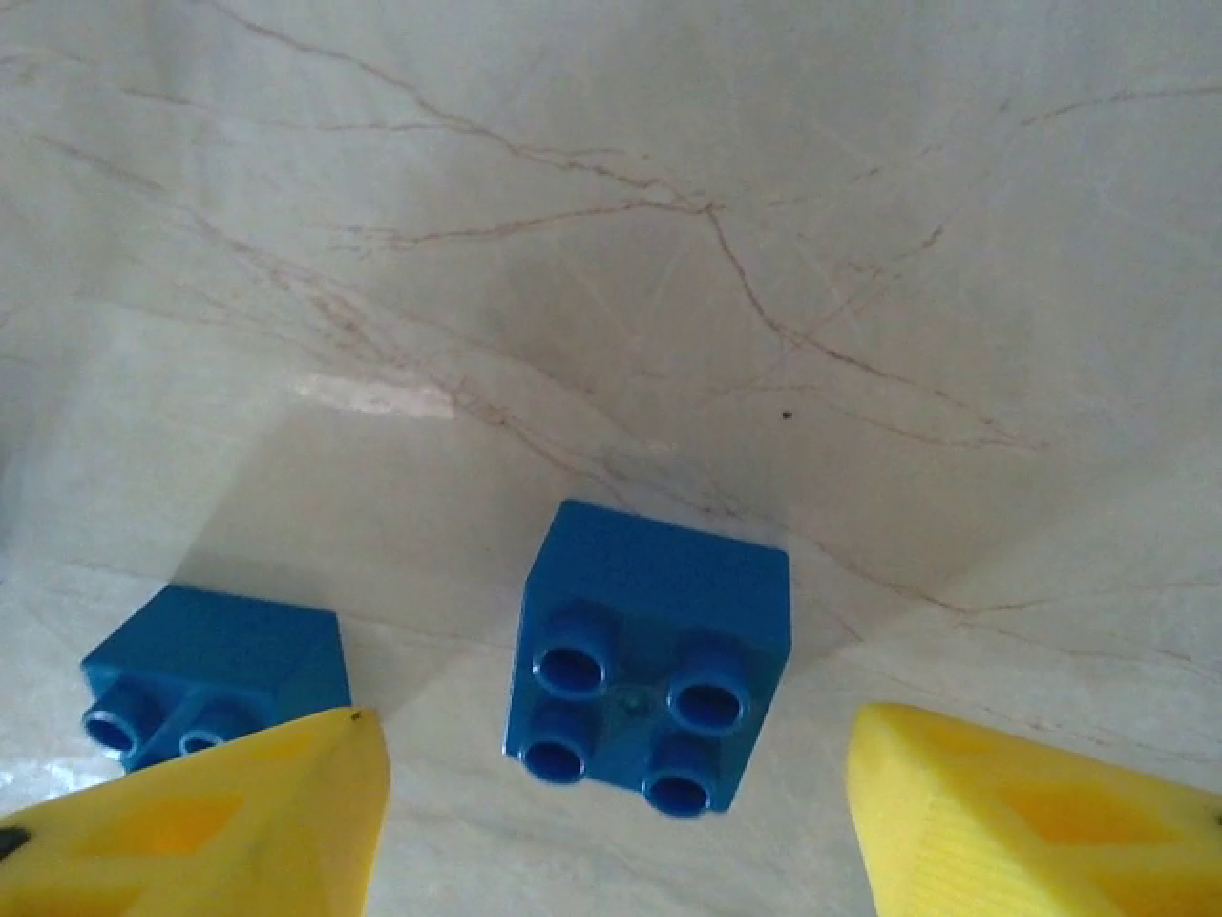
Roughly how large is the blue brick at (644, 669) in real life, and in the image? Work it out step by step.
True size ≈ 3.5 cm
Endpoints: (617, 786), (679, 526)
Apparent size = √((679 - 617)² + (786 - 526)²) = 267 px
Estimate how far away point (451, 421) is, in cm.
10.0
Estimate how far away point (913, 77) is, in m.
0.07
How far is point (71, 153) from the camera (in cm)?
9.3
